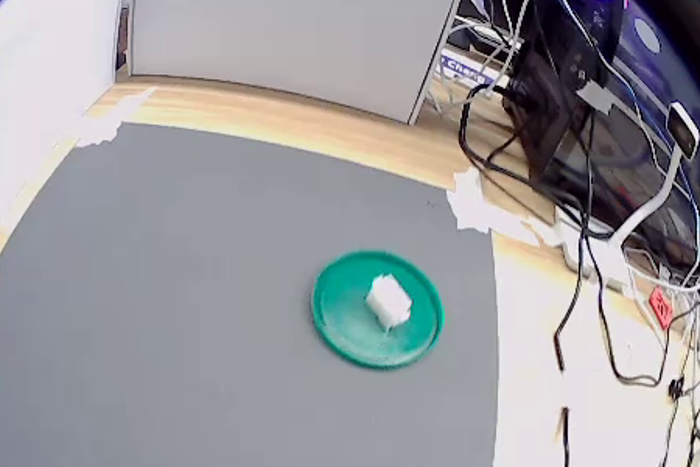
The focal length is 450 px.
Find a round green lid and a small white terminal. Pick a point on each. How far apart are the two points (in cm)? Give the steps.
Round green lid: pixel (349, 329), depth ≈ 27.1 cm
Small white terminal: pixel (388, 301), depth ≈ 27.1 cm
Gap in the image plane ≈ 2.9 cm
Depth gap = 27.1 − 27.1 = 0.0 cm
Total distance = √(gap in the image plane² + depth gap²) = √(2.9² + 0.0²) = 2.9 cm
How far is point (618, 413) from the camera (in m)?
0.269
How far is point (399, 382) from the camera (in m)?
0.260
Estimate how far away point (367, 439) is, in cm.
23.6
